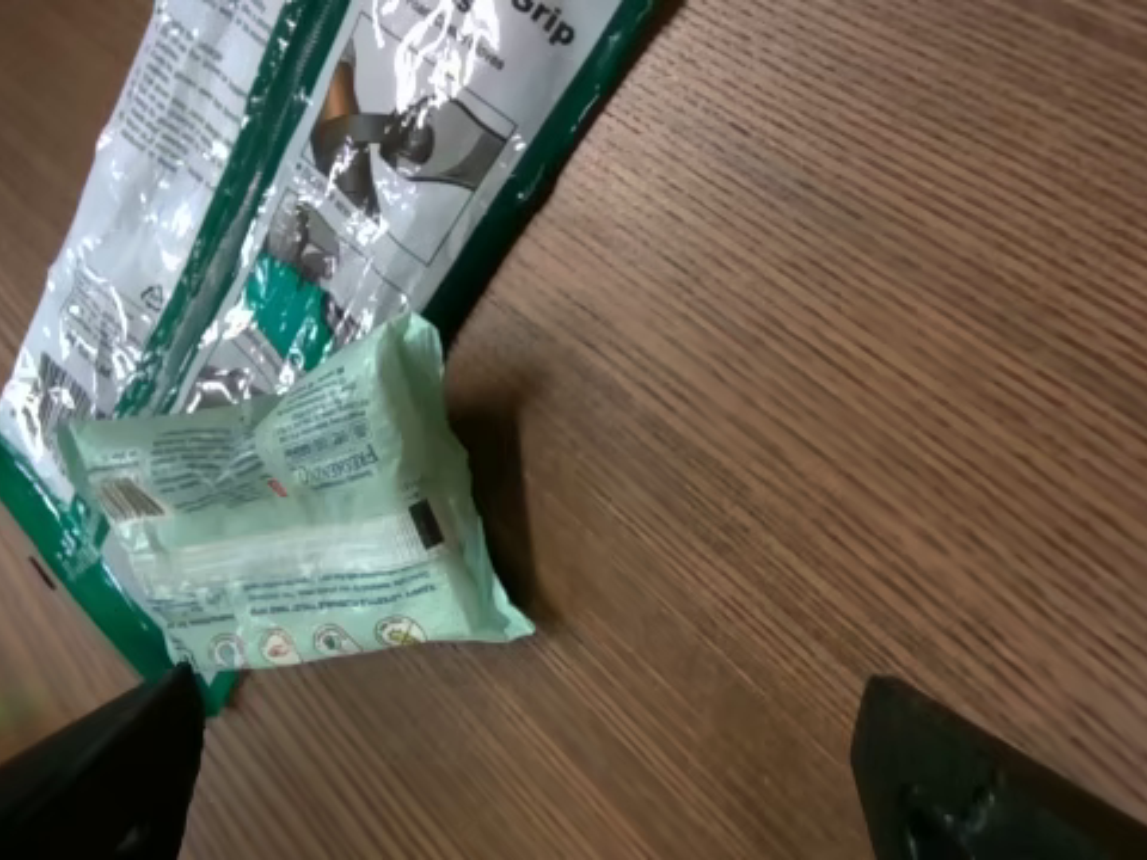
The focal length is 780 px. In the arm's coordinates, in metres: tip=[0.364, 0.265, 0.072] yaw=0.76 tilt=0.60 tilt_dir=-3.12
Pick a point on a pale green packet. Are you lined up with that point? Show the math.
Pale green packet: at (283, 502)
Where the gripper would land if it went straight down: (700, 575)
Error right in the image: about -0.089 m
Error up in the image: about 0.014 m
Image right, in the arm's axes = (cos(yaw), sin(yaw)) = (cos(0.76), sin(0.76)) = (0.725, 0.689)
Image up, in the arm's axes = (-sin(yaw), cos(yaw)) = (-0.689, 0.725)
Move = error right * image right + error up * image up = -0.089 * (0.725, 0.689) + 0.014 * (-0.689, 0.725) = (-0.074, -0.051) m
Goal = tip + move = (0.364, 0.265) + (-0.074, -0.051) = (0.290, 0.214) m
Distance to move = sqrt((-0.074)^2 + (-0.051)^2) = 0.090 m
Lined up (within 0.02 m)? 0.090 >= 0.02, so no
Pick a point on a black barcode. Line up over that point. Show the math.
Black barcode: at (123, 498)
Where the gripper would land if it went straight down: (700, 575)
Error right in the image: about -0.147 m
Error up in the image: about 0.011 m
Image right, in the arm's axes = (cos(yaw), sin(yaw)) = (cos(0.76), sin(0.76)) = (0.725, 0.689)
Image up, in the arm's axes = (-sin(yaw), cos(yaw)) = (-0.689, 0.725)
Move = error right * image right + error up * image up = -0.147 * (0.725, 0.689) + 0.011 * (-0.689, 0.725) = (-0.114, -0.093) m
Goal = tip + move = (0.364, 0.265) + (-0.114, -0.093) = (0.250, 0.172) m
Distance to move = sqrt((-0.114)^2 + (-0.093)^2) = 0.147 m
Lined up already (within 0.02 m)? 0.147 >= 0.02, so no
